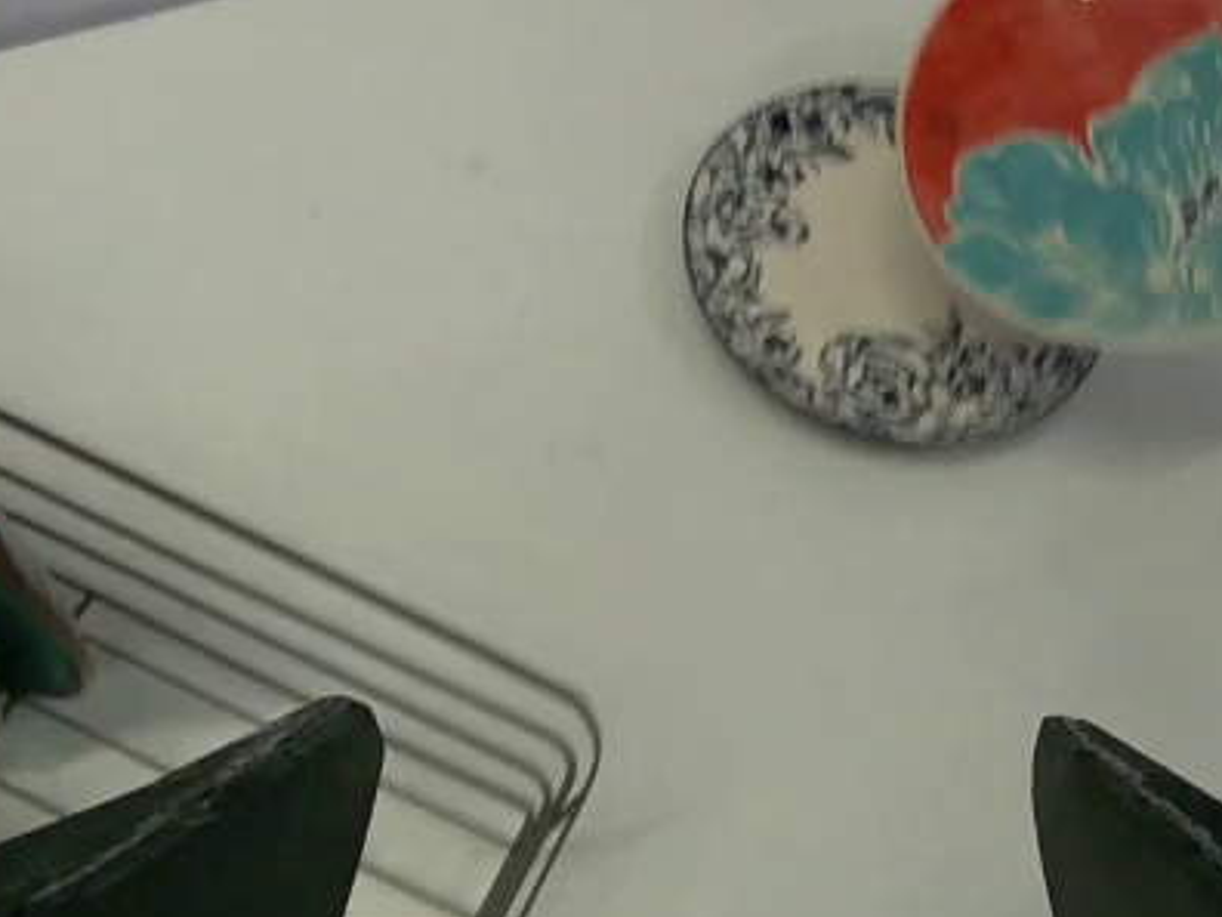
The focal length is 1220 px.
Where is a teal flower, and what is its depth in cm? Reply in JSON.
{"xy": [1155, 233], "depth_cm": 51.8}
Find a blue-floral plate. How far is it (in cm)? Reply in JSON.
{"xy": [819, 288], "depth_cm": 59.7}
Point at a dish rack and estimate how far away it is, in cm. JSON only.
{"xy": [214, 628], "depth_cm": 48.6}
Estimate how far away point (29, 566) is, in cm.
37.0
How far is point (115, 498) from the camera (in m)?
0.50
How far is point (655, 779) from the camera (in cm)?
49.4
